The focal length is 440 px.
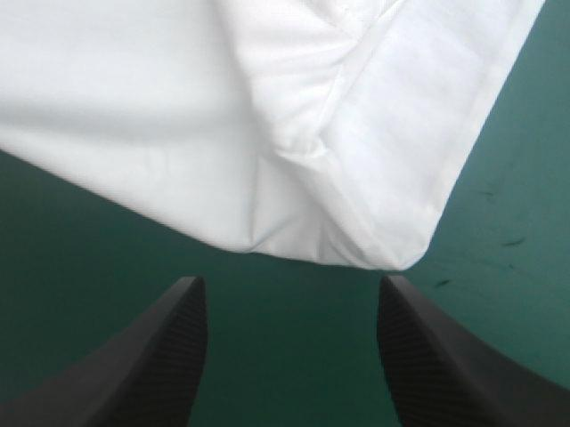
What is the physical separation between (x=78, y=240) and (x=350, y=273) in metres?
0.127

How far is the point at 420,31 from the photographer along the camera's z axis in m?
0.177

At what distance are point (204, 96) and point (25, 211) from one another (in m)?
0.103

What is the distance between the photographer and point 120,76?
0.627ft

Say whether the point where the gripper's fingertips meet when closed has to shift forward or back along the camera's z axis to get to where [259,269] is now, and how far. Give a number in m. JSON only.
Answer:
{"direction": "forward", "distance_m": 0.075}

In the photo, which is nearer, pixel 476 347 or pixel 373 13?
pixel 476 347

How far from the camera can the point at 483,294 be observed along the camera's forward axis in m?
0.186

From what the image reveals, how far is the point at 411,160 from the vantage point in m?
0.183

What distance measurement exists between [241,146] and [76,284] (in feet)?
0.343

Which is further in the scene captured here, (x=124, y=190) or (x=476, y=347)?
(x=124, y=190)

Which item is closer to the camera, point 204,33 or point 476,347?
point 476,347

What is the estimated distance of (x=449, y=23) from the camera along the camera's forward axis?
17.5cm

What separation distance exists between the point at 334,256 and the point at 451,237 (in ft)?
0.164

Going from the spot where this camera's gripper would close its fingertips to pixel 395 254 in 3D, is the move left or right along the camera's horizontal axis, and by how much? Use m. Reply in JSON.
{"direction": "right", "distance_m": 0.046}

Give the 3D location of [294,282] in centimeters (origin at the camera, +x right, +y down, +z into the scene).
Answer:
(0.5, 4.0, 19.5)

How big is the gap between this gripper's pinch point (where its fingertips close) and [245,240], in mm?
76

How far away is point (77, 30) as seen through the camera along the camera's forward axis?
192 millimetres

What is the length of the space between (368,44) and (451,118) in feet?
0.147

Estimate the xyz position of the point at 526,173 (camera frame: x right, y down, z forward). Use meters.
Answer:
(0.098, -0.008, 0.179)

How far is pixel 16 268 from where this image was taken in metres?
0.215

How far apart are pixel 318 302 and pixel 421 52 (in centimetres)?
11.3

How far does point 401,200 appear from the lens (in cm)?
18.6

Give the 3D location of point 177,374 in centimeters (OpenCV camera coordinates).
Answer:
(-2.3, 4.0, 9.7)

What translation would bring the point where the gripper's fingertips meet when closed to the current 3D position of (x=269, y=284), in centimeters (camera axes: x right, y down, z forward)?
(-0.8, 0.9, 7.5)

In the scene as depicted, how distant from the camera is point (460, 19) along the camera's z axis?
17.4 centimetres
